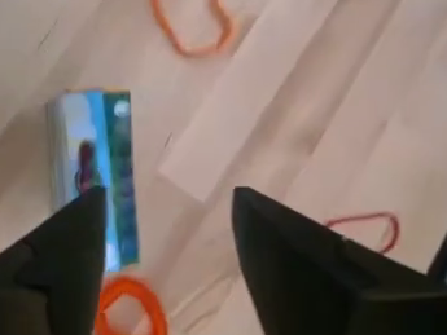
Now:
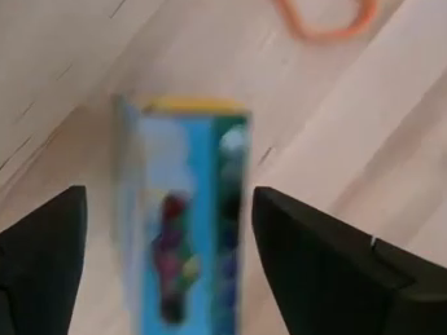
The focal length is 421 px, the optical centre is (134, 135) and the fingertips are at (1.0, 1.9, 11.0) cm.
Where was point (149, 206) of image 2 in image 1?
[71, 152]
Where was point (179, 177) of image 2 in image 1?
[88, 130]
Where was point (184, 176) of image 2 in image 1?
[91, 130]
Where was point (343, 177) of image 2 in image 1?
[226, 157]
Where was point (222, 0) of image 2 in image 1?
[121, 30]
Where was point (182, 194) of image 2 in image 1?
[91, 141]
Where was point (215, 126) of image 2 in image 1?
[106, 97]
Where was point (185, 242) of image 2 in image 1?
[95, 174]
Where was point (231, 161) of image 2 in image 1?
[121, 119]
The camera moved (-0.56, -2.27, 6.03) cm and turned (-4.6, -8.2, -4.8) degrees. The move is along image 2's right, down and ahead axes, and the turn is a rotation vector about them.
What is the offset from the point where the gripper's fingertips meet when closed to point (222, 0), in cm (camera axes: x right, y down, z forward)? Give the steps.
Same point in image 1: (121, 30)
Lens distortion: small
Corrected for the turn = (121, 30) rotated by (4.6, 8.2, 4.8) degrees = (192, -6)
Shift in x = 192 - 222 = -30 px
Pixels from centre = 192 - 134 = 58 px
Depth = (focal length * move right - pixels from centre * move ahead) / shift = (421 * (-0.56) - 58 * 6.03) / (-30) = (-235.76 - 349.74) / (-30) = -585.5 / (-30) = 19.5 cm
Right of the camera = (x - centre x) * depth / focal length = (222 - 134) * 19.5 / 421 = 4.1 cm
Down from the camera = (y - centre y) * depth / focal length = (0 - 135) * 19.5 / 421 = -6.3 cm
From the fingertips = (right, down, depth) - fingertips = (4.1, -6.3, 19.5) - (1.0, 1.9, 11.0) = (3.1, -8.2, 8.5) cm
Between the fingers? no
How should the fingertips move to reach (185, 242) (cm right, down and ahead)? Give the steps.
Same point in image 1: (95, 174)
Lens distortion: small
Corrected for the turn = (95, 174) rotated by (4.6, 8.2, 4.8) degrees = (154, 139)
Shift in y = 139 - 242 = -103 px
Pixels from centre = 139 - 135 = 4 px
Depth = (focal length * move down - pixels from centre * move ahead) / shift = (421 * (-2.27) - 4 * 6.03) / (-103) = (-955.67 - 24.12) / (-103) = -979.79 / (-103) = 9.5 cm
Right of the camera = (x - centre x) * depth / focal length = (185 - 134) * 9.5 / 421 = 1.2 cm
Down from the camera = (y - centre y) * depth / focal length = (242 - 135) * 9.5 / 421 = 2.4 cm
From the fingertips = (right, down, depth) - fingertips = (1.2, 2.4, 9.5) - (1.0, 1.9, 11.0) = (0.2, 0.5, -1.5) cm
Between the fingers? yes
